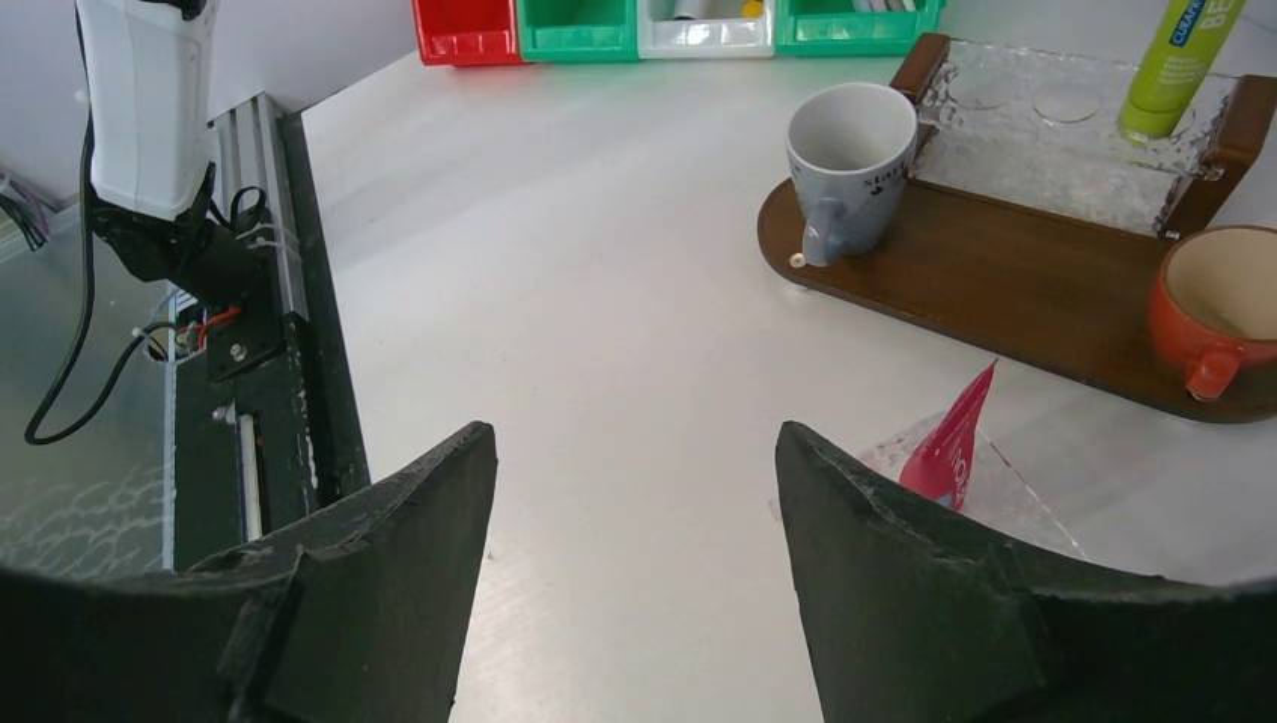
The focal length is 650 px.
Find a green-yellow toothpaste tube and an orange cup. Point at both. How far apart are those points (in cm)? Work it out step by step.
Green-yellow toothpaste tube: at (1182, 61), depth ≈ 32.7 cm
Orange cup: at (1220, 309), depth ≈ 30.4 cm
Difference across the image ≈ 12.8 cm
Depth difference = 32.7 - 30.4 = 2.3 cm
Distance = √(difference across the image² + depth difference²) = √(12.8² + 2.3²) = 13.0 cm
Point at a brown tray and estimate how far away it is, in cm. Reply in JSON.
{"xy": [979, 286], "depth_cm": 38.3}
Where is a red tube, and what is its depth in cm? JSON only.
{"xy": [952, 445], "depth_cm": 24.4}
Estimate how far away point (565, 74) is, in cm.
62.8
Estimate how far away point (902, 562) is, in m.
0.079
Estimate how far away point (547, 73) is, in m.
0.635
